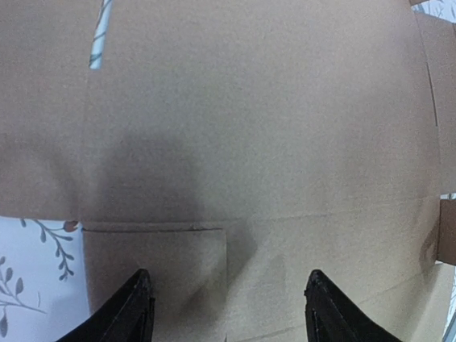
Aiming the tool tip at the cardboard at column 255, row 108 without moving forward requires 12mm right and 49mm up.
